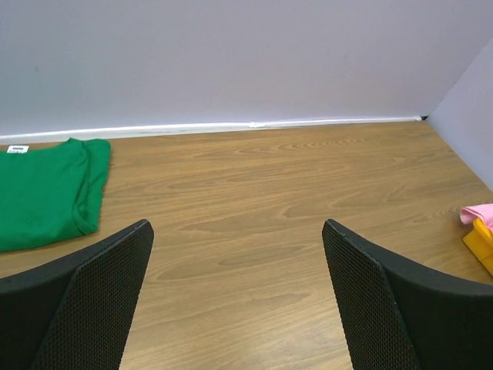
What is the fingertip distance to the green t-shirt at 51,185? Reply in plain English.
=> Distance from the fingertips to the green t-shirt at 51,185: 44.6 cm.
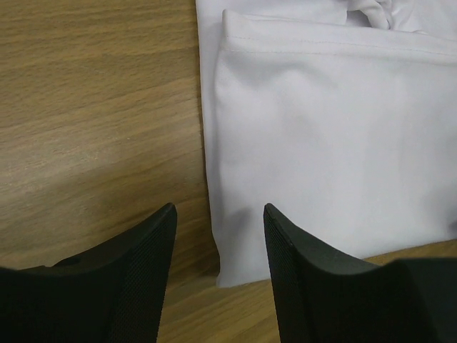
What is the fingertip distance to the white cloth at 330,112? Reply in plain English.
=> Distance from the fingertips to the white cloth at 330,112: 9.9 cm.
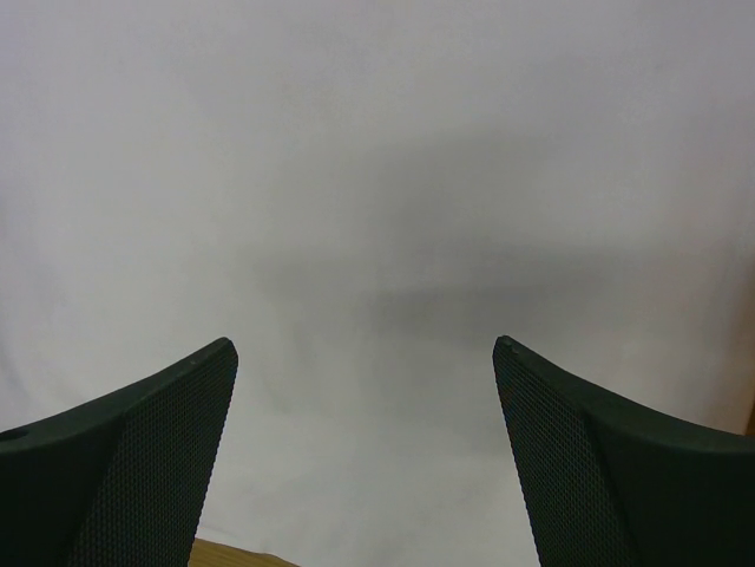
What is the fingertip distance to the white cloth at 360,189? Reply in plain English.
=> Distance from the fingertips to the white cloth at 360,189: 7.9 cm.
